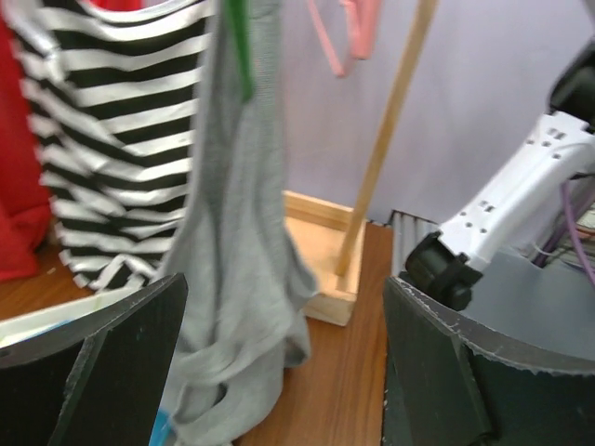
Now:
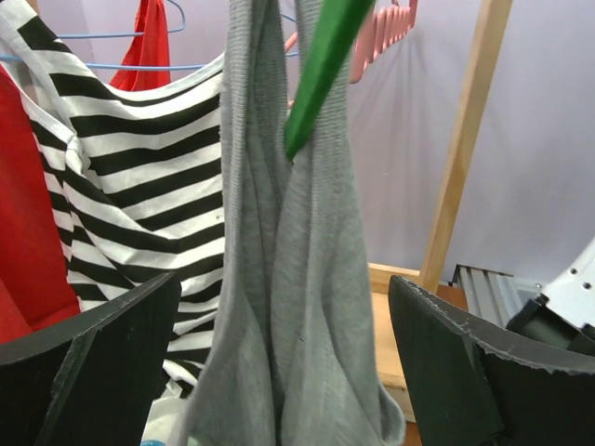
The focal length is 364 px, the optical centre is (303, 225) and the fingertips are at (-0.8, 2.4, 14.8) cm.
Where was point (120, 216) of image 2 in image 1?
[94, 129]
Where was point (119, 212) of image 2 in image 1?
[93, 124]
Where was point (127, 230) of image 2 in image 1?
[100, 142]
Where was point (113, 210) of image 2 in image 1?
[88, 122]
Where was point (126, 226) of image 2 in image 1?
[99, 138]
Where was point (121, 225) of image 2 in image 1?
[94, 136]
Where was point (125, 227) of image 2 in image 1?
[97, 139]
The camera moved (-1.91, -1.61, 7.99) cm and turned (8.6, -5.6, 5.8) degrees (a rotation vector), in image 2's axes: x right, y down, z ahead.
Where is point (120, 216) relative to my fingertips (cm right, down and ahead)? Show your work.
Same point in image 1: (94, 129)
Lens distortion: small, but the parallax is too slight for a reliable depth
Depth by eye ≈ 35.3 cm
Right of the camera ≈ -17.9 cm
Down from the camera ≈ -0.9 cm
From the fingertips = (right, down, depth) − fingertips = (-17.9, -0.9, 35.3) − (-0.8, 2.4, 14.8) = (-17.1, -3.3, 20.5) cm
If I closed now, would that point be between the fingertips? no
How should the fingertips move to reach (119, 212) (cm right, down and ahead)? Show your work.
Same point in image 1: (93, 124)
Lens distortion: small
With the camera's turn undone = (93, 124) rotated by (-8.6, 5.6, -5.8) degrees = (137, 203)
Disparity in x = 137 − 119 = 18 px
Pixels from centre = 137 − 303 = -166 px
Depth = (focal length × move right − pixels from centre × move ahead) / disparity = (364 × (-1.91) − (-166) × 7.99) / 18 = (-695.24 − (-1326.34)) / 18 = 631.1 / 18 = 35.1 cm
Right of the camera ≈ -17.9 cm
Down from the camera ≈ -1.3 cm
From the fingertips = (right, down, depth) − fingertips = (-17.9, -1.3, 35.1) − (-0.8, 2.4, 14.8) = (-17.1, -3.7, 20.3) cm
If I closed now, would that point be between the fingertips? no
